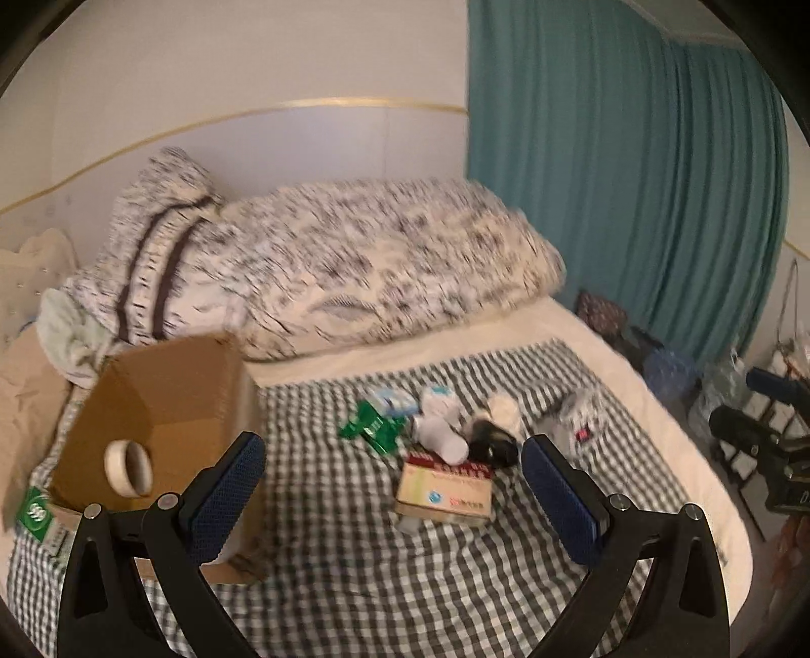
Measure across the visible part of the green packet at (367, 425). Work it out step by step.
True size: about 6.4 cm
Endpoints: (352, 418), (395, 438)
Size in pixels = sqrt((395 - 352)^2 + (438 - 418)^2) = 47 px
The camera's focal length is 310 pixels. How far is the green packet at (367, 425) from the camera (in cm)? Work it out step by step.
Distance = focal length * true size / size in pixels = 310 * 6.4 / 47 = 42.2 cm
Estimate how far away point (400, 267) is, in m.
0.609
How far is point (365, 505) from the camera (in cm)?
33.3
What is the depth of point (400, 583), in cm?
25.3
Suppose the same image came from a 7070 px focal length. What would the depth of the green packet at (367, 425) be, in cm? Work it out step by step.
Distance = focal length * true size / size in pixels = 7070 * 6.4 / 47 = 962.7 cm
